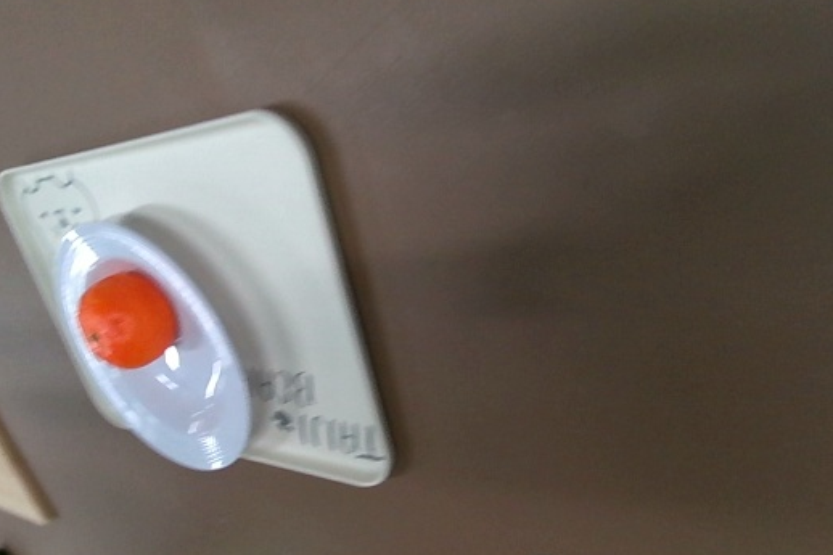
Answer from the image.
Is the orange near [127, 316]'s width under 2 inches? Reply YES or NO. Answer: NO
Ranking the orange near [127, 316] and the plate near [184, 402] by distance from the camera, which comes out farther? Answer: plate
